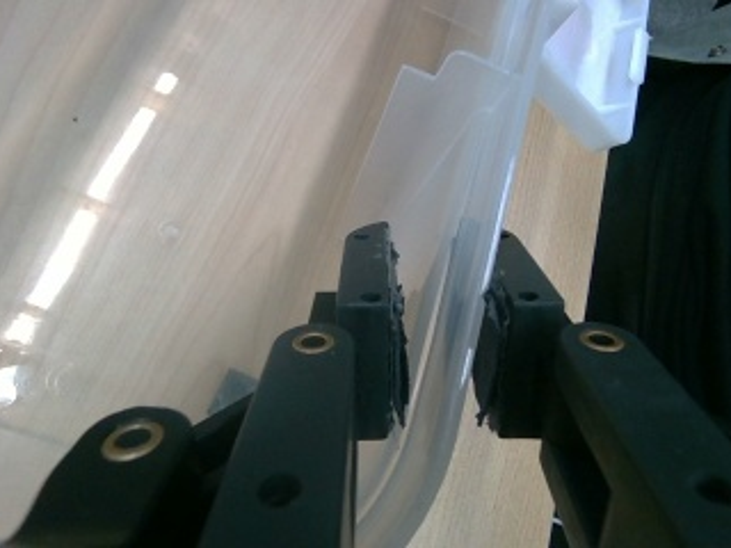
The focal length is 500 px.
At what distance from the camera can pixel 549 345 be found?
0.08m

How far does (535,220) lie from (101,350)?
16.5 cm

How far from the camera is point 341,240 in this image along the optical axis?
18.3 centimetres

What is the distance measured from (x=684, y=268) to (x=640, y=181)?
0.195 ft

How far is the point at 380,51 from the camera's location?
8.38 inches

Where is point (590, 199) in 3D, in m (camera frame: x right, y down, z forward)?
(0.099, -0.033, 0.212)

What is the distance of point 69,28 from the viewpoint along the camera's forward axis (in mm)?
186

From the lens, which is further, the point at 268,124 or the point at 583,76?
the point at 268,124

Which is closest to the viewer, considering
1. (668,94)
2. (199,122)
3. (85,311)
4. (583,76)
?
(583,76)

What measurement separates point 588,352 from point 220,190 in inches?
5.63

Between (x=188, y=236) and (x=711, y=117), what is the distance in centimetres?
26.2

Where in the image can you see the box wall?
(444, 275)

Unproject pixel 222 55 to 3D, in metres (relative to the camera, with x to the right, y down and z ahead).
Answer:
(-0.055, -0.085, 0.196)

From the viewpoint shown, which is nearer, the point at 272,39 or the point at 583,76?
the point at 583,76

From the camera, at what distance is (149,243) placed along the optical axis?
16.9 centimetres

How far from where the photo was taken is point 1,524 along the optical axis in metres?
0.14

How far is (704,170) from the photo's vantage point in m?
0.23

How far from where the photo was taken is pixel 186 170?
0.18 metres
